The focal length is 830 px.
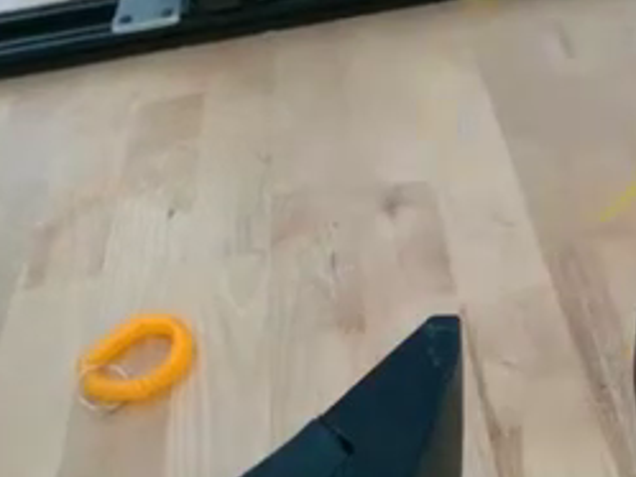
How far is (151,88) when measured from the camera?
2.010 feet

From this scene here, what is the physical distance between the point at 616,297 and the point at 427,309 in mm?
93

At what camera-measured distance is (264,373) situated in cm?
40.4

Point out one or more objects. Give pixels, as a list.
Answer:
- blurred strand [632, 190]

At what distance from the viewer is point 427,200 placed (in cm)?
46.5

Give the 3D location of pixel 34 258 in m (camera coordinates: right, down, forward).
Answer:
(-0.157, 0.011, 0.503)

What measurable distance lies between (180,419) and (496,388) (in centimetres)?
14.4

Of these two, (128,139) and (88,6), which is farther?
(88,6)

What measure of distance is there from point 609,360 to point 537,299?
5.0 centimetres

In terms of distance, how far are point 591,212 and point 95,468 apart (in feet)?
0.886

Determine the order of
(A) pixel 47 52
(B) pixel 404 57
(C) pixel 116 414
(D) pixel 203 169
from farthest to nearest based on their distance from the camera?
(A) pixel 47 52
(B) pixel 404 57
(D) pixel 203 169
(C) pixel 116 414

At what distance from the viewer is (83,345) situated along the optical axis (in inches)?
17.47

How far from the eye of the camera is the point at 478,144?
0.491 meters

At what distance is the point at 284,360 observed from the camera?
1.332 feet

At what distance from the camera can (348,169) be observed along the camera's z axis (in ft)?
1.643

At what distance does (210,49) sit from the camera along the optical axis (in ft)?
2.089

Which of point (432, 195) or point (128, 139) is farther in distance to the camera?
point (128, 139)

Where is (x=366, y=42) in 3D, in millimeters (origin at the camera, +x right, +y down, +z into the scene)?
(37, -144, 604)
